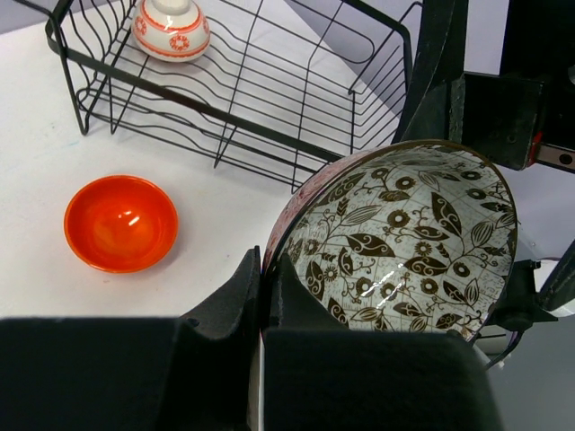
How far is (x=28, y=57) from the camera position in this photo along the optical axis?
18.03 inches

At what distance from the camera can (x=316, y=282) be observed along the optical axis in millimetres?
179

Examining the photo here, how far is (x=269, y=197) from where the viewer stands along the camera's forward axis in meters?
0.525

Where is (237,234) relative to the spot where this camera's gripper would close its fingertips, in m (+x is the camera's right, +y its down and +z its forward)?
(-0.061, 0.006, 0.334)

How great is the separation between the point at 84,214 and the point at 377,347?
1.356ft

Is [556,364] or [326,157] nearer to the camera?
[326,157]

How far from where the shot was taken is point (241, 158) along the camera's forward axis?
52.9 cm

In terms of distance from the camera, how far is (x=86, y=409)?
29 mm

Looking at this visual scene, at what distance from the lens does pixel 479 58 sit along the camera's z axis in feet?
1.982

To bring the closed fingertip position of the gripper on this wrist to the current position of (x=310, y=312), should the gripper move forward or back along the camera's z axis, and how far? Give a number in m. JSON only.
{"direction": "back", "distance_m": 0.066}

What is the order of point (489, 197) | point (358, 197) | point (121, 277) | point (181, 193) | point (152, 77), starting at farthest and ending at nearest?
point (152, 77)
point (181, 193)
point (121, 277)
point (358, 197)
point (489, 197)

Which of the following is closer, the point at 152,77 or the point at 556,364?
the point at 152,77

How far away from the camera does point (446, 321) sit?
0.171 metres

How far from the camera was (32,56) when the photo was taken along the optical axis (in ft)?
1.511

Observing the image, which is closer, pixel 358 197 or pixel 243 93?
pixel 358 197

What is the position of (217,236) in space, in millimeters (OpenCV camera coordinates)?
(-91, 25, 471)

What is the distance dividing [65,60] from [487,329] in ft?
2.243

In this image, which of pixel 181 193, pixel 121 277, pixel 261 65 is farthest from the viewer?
pixel 261 65

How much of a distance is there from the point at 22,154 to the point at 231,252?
0.899 ft

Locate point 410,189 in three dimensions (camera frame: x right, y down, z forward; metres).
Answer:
(0.059, -0.013, 0.166)

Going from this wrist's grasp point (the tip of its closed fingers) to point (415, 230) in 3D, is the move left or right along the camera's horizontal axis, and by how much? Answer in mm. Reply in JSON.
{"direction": "right", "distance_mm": 71}

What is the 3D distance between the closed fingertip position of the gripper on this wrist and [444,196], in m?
0.085

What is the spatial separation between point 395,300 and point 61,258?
369mm

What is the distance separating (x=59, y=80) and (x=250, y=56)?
29.8 cm

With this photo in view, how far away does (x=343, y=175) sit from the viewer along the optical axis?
0.388ft

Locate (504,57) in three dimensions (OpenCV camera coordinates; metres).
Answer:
(0.116, -0.086, 0.185)

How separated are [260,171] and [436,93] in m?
0.373
